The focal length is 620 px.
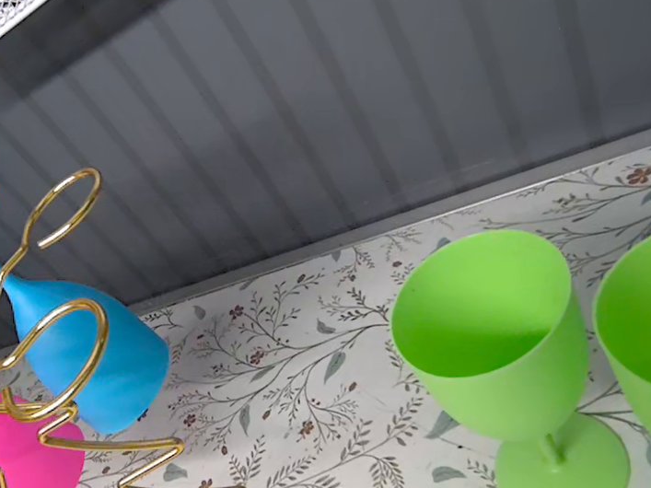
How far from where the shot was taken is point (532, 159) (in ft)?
2.058

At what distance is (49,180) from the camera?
0.680 m

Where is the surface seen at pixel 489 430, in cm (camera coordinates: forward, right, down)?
(32.7, 8.0, 9.0)

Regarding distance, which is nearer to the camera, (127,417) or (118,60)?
(127,417)

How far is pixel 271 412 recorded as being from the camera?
55.5 centimetres

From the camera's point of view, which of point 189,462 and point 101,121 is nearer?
point 189,462

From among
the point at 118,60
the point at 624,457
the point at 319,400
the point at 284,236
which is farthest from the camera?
the point at 284,236

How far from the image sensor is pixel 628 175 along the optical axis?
549 millimetres

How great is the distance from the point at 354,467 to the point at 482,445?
3.78 inches

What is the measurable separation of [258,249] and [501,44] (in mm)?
313

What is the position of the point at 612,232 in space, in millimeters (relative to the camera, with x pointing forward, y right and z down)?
(520, 206, -3)

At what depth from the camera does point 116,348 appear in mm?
384

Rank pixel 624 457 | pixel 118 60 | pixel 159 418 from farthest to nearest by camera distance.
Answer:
pixel 159 418 → pixel 118 60 → pixel 624 457

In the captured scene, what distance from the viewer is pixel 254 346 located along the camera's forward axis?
0.623 metres

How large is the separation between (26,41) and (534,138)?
471 mm

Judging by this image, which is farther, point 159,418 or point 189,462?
point 159,418

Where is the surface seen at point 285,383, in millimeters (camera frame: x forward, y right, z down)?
(571, -40, 122)

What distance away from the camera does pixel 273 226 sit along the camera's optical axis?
70.4cm

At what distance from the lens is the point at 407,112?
602 millimetres

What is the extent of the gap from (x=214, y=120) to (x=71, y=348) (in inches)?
11.74

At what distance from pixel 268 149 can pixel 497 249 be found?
33.9cm

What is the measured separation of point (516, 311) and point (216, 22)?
1.130 ft

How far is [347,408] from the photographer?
522mm
